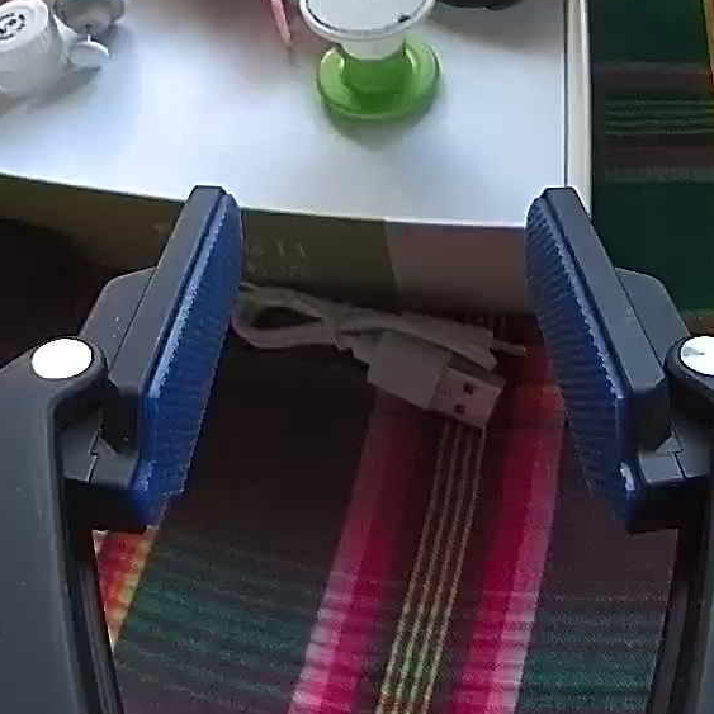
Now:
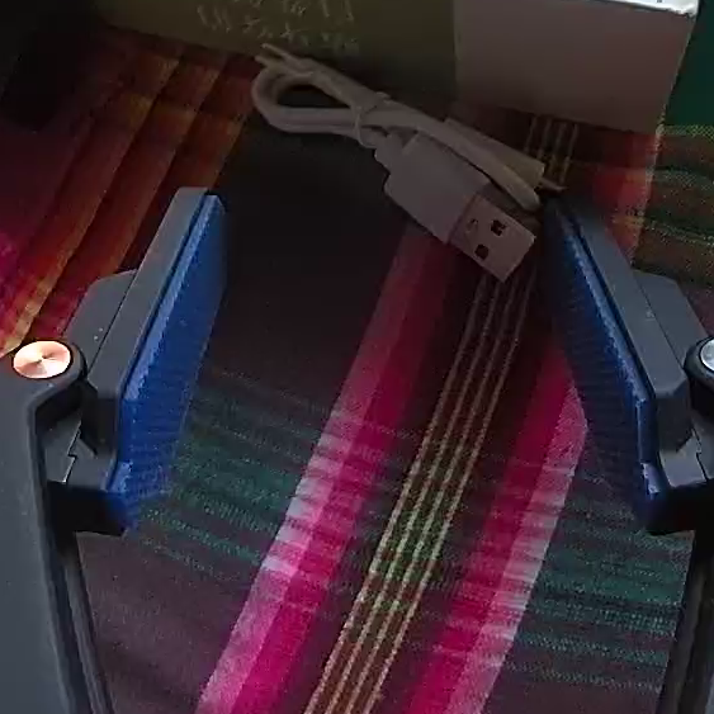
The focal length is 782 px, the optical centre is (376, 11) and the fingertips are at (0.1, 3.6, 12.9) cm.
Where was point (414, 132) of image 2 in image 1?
[382, 330]
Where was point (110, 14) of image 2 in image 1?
[92, 255]
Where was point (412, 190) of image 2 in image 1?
[391, 375]
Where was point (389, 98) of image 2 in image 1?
[355, 307]
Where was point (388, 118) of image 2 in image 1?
[358, 323]
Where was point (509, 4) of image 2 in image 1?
[435, 238]
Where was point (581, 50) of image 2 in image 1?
[498, 266]
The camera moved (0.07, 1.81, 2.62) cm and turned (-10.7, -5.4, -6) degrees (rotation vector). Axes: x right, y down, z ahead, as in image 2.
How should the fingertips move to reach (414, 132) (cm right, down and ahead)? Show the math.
Same point in image 1: (382, 330)
Lens distortion: too large to triangulate
Estimated depth ≈ 13.0 cm
Right of the camera = (x − centre x) × depth ÷ focal length = (414 − 376) × 13.0 ÷ 782 = 0.6 cm
Down from the camera = (y − centre y) × depth ÷ focal length = (132 − 11) × 13.0 ÷ 782 = 2.0 cm
Offset = (right, down, depth) − fingertips = (0.6, 2.0, 13.0) − (0.1, 3.6, 12.9) = (0.5, -1.6, 0.1) cm
Between the fingers? maybe
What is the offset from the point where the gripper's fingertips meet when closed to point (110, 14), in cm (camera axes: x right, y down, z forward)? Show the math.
Same point in image 1: (92, 255)
Lens distortion: too large to triangulate
Estimated depth ≈ 15.6 cm
Right of the camera ≈ -5.5 cm
Down from the camera ≈ 0.1 cm
Offset = (right, down, depth) − fingertips = (-5.5, 0.1, 15.6) − (0.1, 3.6, 12.9) = (-5.6, -3.5, 2.7) cm
Between the fingers? no
